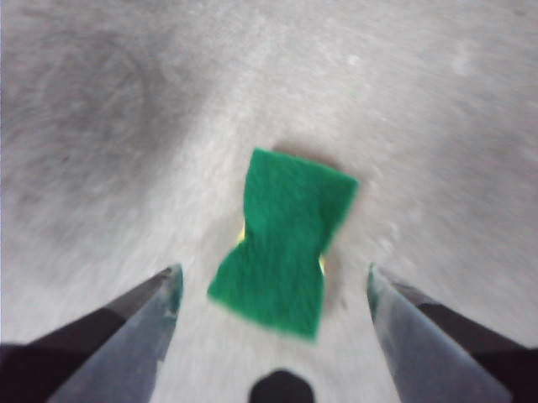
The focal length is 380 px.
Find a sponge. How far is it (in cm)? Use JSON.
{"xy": [298, 199], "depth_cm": 22.2}
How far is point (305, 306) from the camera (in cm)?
21.4
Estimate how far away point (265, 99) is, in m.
0.265
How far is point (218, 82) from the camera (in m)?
0.267
